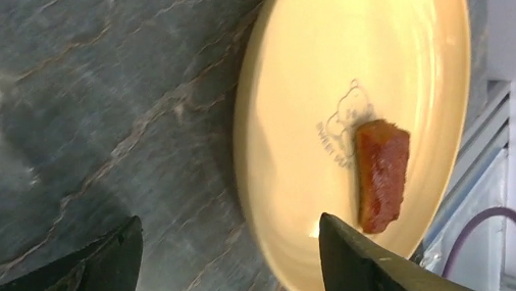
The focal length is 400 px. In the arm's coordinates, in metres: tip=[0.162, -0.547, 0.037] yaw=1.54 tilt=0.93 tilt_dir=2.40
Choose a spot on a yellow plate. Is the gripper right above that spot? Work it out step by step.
Yellow plate: at (361, 35)
Where the gripper would land: (188, 213)
Gap right in the image ≈ 0.108 m
Gap up in the image ≈ 0.078 m
Image right, in the arm's axes = (cos(yaw), sin(yaw)) = (cos(1.54), sin(1.54)) = (0.031, 1.000)
Image up, in the arm's axes = (-sin(yaw), cos(yaw)) = (-1.000, 0.031)
Move = gap right · image right + gap up · image up = 0.108 · (0.031, 1.000) + 0.078 · (-1.000, 0.031) = (-0.075, 0.110) m
Goal = tip + move = (0.162, -0.547) + (-0.075, 0.110) = (0.087, -0.437) m
Length of the move = √((-0.075)² + 0.110²) = 0.133 m
Lined up (within 0.02 m)? 0.133 ≥ 0.02, so no
